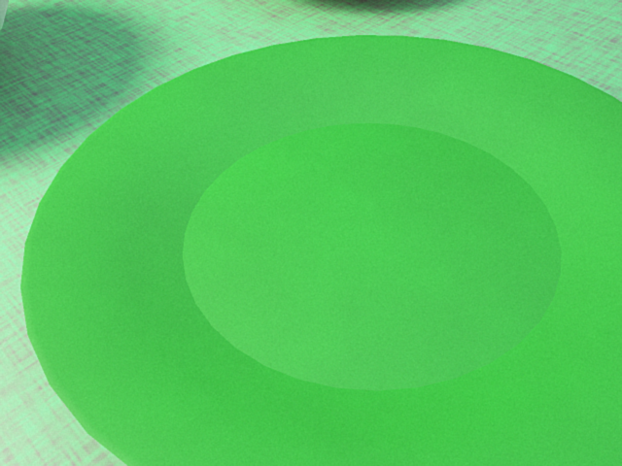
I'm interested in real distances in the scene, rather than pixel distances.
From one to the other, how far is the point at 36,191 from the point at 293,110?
0.129m

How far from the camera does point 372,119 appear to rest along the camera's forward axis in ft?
1.062

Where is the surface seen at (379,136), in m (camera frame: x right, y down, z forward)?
(0.033, -0.047, 0.315)

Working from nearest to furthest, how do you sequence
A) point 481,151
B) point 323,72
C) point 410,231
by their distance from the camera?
point 410,231
point 481,151
point 323,72

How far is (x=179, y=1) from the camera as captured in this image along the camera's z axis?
44.2cm

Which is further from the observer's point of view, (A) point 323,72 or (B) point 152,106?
(A) point 323,72

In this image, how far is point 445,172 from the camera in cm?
29.3

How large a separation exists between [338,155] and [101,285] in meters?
0.125

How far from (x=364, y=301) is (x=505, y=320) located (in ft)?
0.167

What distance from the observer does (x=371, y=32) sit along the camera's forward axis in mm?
399

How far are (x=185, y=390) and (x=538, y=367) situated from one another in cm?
11.5

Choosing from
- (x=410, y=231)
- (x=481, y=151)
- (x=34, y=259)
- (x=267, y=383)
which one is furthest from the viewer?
(x=481, y=151)

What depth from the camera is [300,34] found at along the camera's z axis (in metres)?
0.401

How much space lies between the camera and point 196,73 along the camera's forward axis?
330 mm

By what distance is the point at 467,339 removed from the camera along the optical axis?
227 millimetres

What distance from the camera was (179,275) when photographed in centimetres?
25.4

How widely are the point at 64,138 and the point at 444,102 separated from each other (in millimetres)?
194

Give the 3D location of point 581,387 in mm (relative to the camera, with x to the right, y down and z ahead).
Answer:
(84, 48, 202)

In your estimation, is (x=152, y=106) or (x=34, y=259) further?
(x=152, y=106)

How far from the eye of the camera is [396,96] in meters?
0.330

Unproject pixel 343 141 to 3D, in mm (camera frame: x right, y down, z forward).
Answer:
(16, -44, 313)

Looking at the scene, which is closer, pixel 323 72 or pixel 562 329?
pixel 562 329

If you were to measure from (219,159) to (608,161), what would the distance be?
172 millimetres
